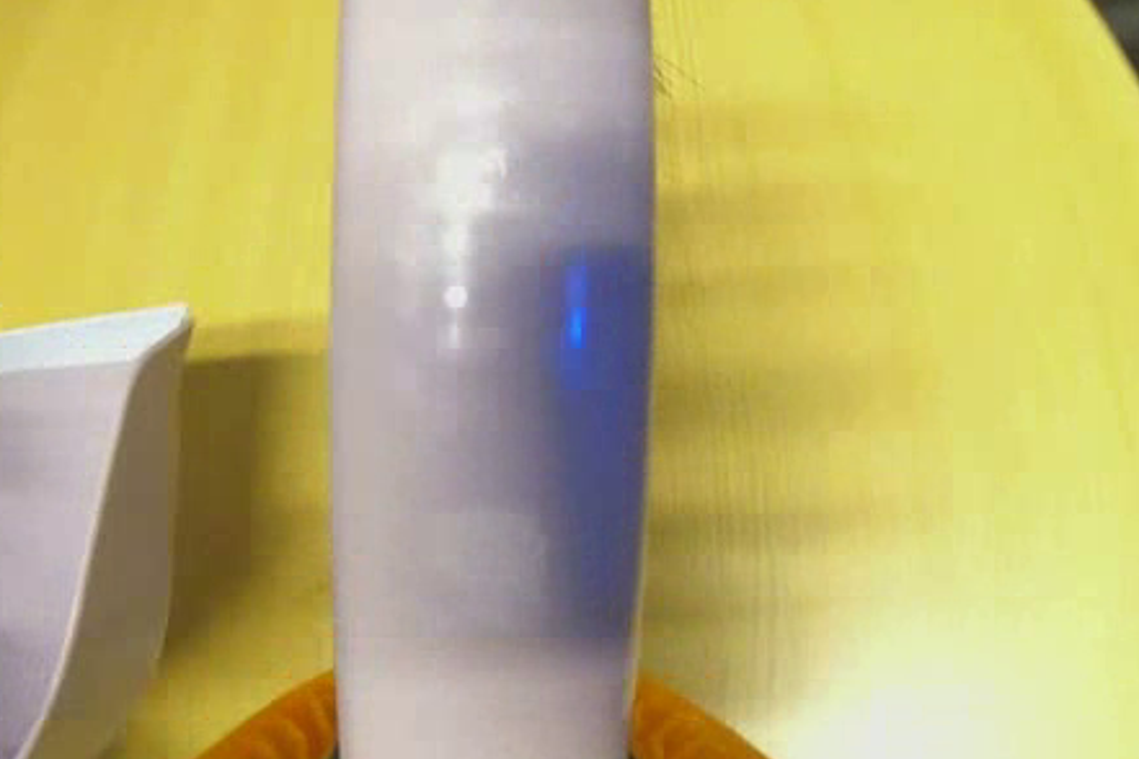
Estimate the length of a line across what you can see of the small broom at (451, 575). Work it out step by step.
Physical size ≈ 3.6 cm
Edge pixels: (335, 572), (640, 580)
Size in pixels = √((640 - 335)² + (580 - 572)²) = 305 px
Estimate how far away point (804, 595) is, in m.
0.214
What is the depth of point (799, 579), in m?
0.216
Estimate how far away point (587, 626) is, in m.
0.090
